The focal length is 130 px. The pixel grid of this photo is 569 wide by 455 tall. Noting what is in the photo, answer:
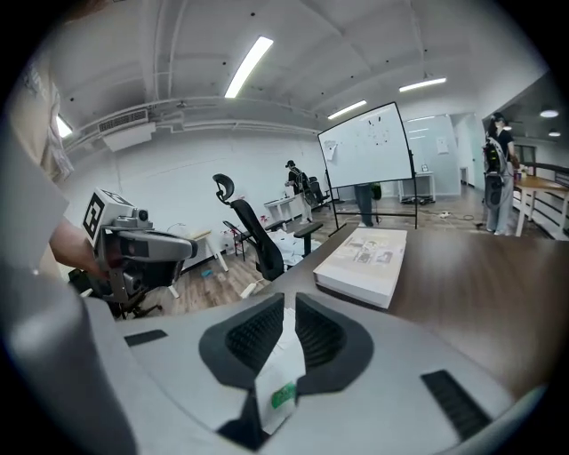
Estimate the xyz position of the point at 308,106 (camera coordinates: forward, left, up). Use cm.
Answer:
(356.2, -68.2, 411.8)

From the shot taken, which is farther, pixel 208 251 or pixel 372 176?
pixel 208 251

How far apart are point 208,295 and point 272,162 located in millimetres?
3553

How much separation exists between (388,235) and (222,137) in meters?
3.788

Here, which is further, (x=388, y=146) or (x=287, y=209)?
(x=287, y=209)

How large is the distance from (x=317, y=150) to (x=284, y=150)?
1.729 meters

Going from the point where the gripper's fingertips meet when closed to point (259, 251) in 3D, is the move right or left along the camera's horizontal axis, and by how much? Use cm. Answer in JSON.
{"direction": "left", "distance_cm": 22.2}

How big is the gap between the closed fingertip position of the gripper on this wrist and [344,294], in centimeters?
21.3

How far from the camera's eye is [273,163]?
364.0cm

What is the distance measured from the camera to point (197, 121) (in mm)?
1894

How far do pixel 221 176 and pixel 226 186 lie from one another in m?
0.073

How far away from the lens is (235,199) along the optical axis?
3.014 meters

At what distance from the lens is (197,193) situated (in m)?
2.484

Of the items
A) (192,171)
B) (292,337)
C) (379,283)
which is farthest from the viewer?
(192,171)

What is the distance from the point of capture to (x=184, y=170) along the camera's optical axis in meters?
2.270

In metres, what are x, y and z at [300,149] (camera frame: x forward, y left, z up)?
(4.282, -0.429, 2.749)

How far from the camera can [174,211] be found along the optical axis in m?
2.205

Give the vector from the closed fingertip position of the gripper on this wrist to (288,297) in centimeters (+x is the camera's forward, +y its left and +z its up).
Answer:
(18.8, -0.7, -10.9)

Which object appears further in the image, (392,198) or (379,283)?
(392,198)

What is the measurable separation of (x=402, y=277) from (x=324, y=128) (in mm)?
6015

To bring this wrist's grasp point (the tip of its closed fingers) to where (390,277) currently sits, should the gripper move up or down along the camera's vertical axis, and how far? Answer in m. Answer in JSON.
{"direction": "down", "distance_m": 0.040}

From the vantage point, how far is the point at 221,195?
2.817ft

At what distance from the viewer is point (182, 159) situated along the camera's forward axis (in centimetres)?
222.1

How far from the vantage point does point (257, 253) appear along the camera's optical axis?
40.49 inches

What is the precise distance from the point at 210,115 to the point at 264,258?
3378 millimetres

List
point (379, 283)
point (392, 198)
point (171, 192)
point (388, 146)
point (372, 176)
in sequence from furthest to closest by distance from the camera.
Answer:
point (392, 198)
point (171, 192)
point (372, 176)
point (388, 146)
point (379, 283)

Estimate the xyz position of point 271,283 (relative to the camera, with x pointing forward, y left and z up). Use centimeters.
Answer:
(35.8, 4.8, -15.7)
